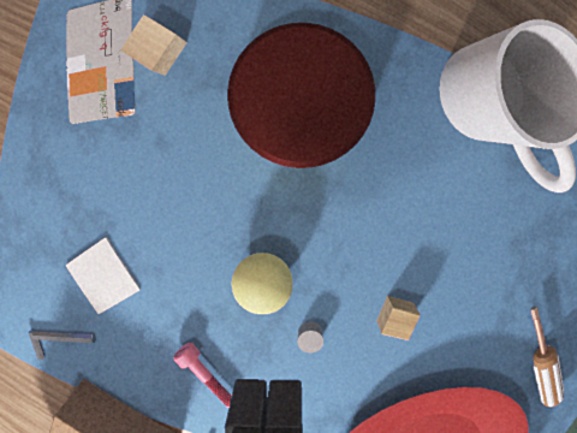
Q: What is the true 3D distance from the can seen at (301, 95) to point (179, 205) (centimetres)? Reply in plain English.
A: Straight-line distance, the can seen at (301, 95) to point (179, 205): 11 cm.
Q: Which has the larger depth value, the bolt seen at (198, 367) or the ball seen at (262, 283)? Reply in plain English.
A: Between the bolt seen at (198, 367) and the ball seen at (262, 283), the one lying at greater depth is the bolt.
Q: Range to the can seen at (301, 95) (centimetres)? Reply in plain English.
A: The camera's distance to the can seen at (301, 95) comes out to 21 cm.
Q: From the camera, how far is the cube seen at (398, 318) (centimetres)? Reply in plain English.
A: The camera sees the cube seen at (398, 318) at a depth of 26 cm.
Q: Is the tile seen at (102, 276) in front of the mug seen at (531, 93), as seen from the camera? Write 1 for yes and 0 for no.
A: 0
Q: Give me the range from the camera to the cap seen at (310, 337). Use centimetres. Reply in plain English.
A: The camera is separated from the cap seen at (310, 337) by 27 cm.
